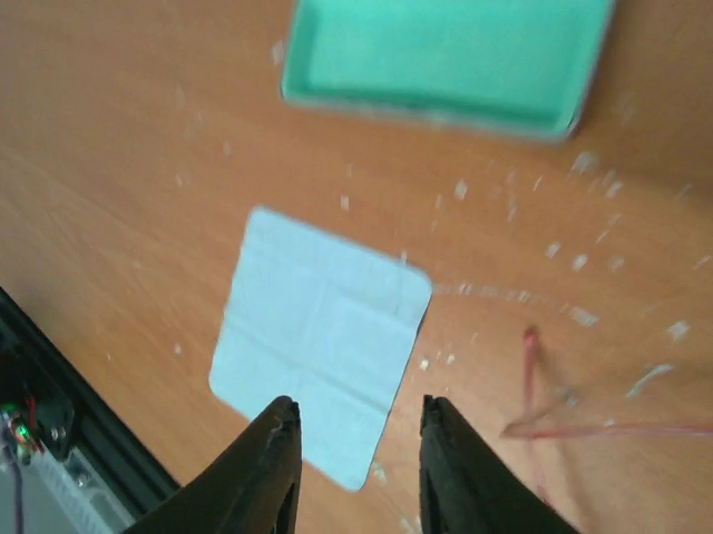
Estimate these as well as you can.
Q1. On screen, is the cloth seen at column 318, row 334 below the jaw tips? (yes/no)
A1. No.

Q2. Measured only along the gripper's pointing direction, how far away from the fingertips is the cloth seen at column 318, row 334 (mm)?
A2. About 145 millimeters.

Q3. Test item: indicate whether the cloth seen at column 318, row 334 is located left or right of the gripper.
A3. Left, I think.

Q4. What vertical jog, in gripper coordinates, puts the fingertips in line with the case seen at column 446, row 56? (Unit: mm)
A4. For the arm to point straight at the case seen at column 446, row 56, its up/down shift in the gripper frame is 65 millimeters up.

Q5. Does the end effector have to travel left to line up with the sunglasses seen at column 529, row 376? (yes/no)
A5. No

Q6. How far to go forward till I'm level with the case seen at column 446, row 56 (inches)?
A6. Roughly 7 inches ahead of the tips.

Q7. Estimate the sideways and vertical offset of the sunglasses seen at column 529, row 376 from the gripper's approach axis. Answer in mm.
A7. Move 79 millimeters to the right and 68 millimeters down.

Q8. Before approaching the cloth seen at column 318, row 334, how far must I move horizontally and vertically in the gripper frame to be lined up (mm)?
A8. In the gripper frame, pointing the fingers straight at the cloth seen at column 318, row 334 calls for a shift of 26 millimeters to the left and 87 millimeters down.

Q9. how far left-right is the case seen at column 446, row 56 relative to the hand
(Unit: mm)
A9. Looks like 41 millimeters to the right.

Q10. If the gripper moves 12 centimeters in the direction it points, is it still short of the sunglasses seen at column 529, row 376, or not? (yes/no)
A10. No

